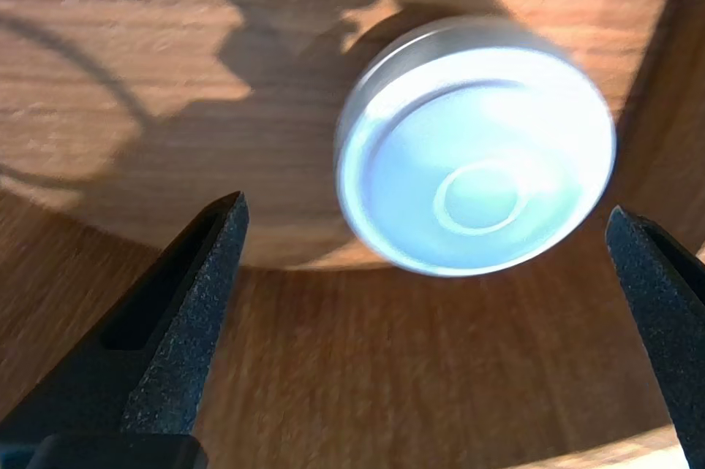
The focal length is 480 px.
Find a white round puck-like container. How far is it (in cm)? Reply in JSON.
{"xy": [477, 132], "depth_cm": 12.1}
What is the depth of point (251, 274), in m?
0.23
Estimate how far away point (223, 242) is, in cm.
11.0
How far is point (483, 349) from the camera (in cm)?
18.6
